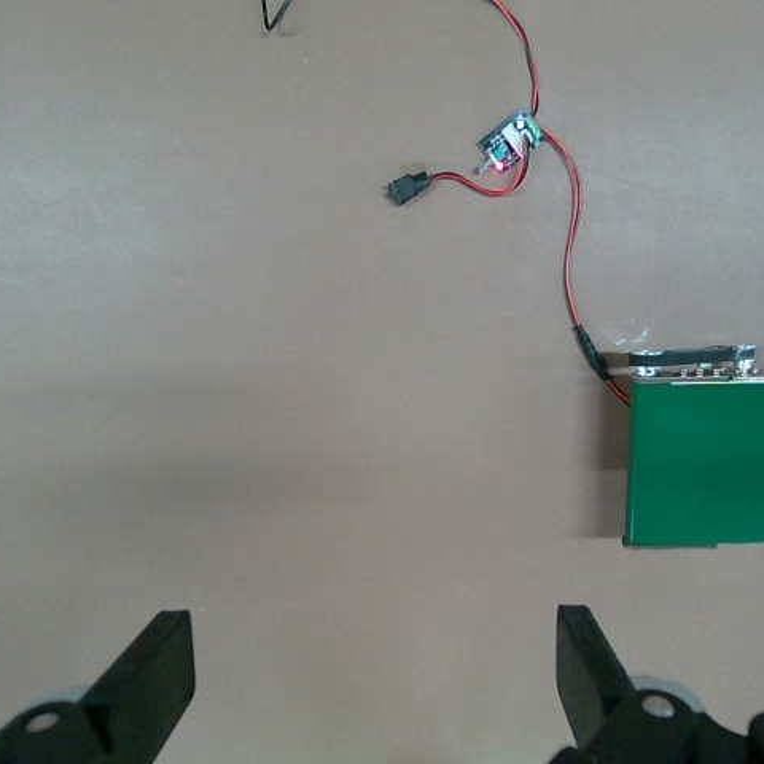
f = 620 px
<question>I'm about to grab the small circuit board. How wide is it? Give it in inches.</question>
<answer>Just about 1.4 inches.</answer>
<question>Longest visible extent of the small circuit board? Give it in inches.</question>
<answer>Somewhere around 2.4 inches.</answer>
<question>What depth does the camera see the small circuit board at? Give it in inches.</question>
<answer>The camera is 21.5 inches from the small circuit board.</answer>
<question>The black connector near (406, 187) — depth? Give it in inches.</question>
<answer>21.7 inches, roughly.</answer>
